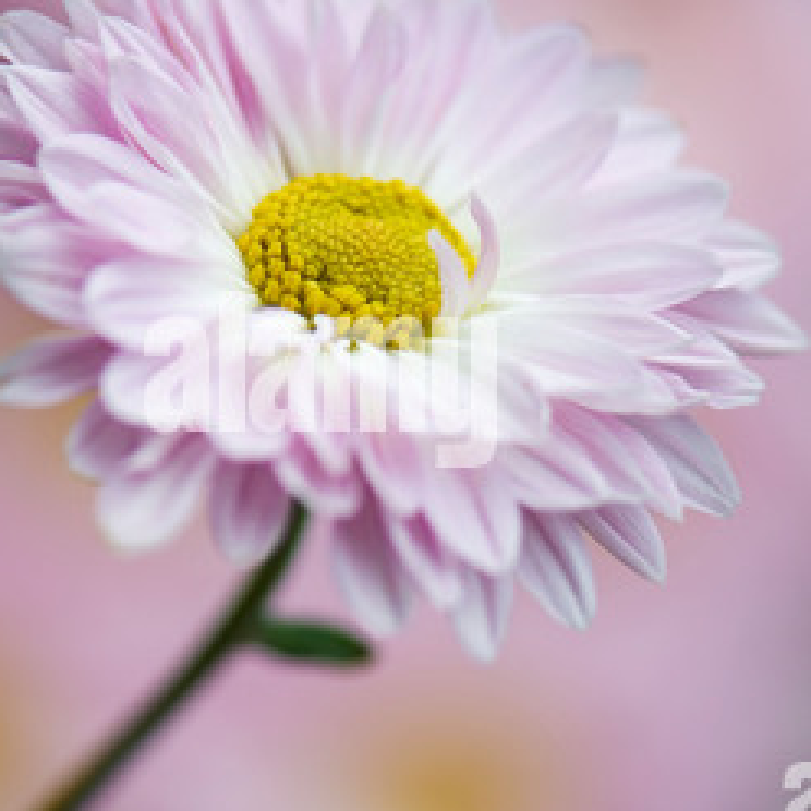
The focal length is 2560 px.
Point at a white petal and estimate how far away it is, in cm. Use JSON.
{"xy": [691, 462], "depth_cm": 15.6}
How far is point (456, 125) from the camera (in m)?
0.17
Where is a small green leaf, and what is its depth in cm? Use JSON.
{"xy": [312, 642], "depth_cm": 16.3}
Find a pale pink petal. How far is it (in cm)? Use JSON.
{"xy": [246, 511], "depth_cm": 14.4}
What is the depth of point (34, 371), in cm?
14.6
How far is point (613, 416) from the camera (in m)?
0.15
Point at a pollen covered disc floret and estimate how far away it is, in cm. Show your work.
Pixel: (351, 256)
Edges: (246, 230), (472, 273)
Size in pixels = √((472 − 246)² + (273 − 230)²) = 230 px
Real size ≈ 1.4 cm
Distance from the camera = focal length × real size / size in pixels = 2560 × 1.4 / 230 = 15.6 cm
